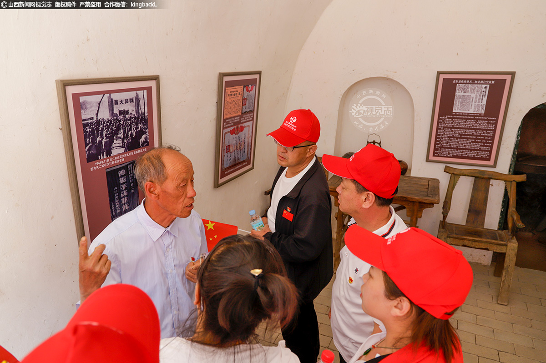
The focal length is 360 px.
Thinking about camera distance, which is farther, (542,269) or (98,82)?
(542,269)

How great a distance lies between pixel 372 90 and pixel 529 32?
1917 millimetres

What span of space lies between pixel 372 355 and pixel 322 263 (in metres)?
1.22

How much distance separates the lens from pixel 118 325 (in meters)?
0.62

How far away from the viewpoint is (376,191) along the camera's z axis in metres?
2.20

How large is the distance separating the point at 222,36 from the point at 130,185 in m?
1.66

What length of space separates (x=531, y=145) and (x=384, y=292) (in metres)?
4.71

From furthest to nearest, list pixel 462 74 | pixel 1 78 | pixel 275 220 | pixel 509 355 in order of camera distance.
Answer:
1. pixel 462 74
2. pixel 509 355
3. pixel 275 220
4. pixel 1 78

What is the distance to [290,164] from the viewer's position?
2.77 metres

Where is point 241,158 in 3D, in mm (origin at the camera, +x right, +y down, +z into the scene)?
(-359, -265, 4180)

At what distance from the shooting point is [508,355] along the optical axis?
349 cm

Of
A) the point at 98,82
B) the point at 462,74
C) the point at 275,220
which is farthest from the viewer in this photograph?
the point at 462,74

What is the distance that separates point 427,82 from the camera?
4777 millimetres

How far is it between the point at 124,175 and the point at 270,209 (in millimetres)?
1156

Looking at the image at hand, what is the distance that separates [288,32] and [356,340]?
11.9 feet

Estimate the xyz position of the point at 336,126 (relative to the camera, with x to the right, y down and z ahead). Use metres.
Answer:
(0.93, -0.80, 5.32)

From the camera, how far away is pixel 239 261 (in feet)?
4.05

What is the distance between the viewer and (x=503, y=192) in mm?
4812

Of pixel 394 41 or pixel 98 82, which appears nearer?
pixel 98 82

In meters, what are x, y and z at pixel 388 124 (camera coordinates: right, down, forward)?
(1.69, -0.83, 5.33)

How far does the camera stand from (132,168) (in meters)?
2.43

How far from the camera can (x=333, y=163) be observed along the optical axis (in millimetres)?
2504
